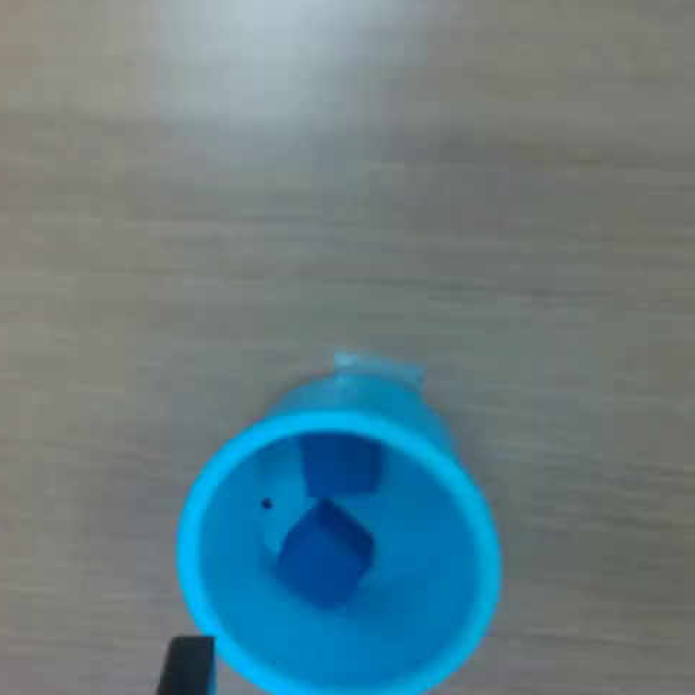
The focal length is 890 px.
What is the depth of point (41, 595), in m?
0.379
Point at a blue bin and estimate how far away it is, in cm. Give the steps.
Location: (199, 556)
Endpoints: (179, 523), (493, 523)
Apparent size = 493 - 179 = 314 px
True size ≈ 9.7 cm
Depth = focal length × true size / apparent size = 890 × 9.7 / 314 = 27.5 cm
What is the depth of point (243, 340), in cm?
33.8
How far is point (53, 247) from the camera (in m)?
0.340
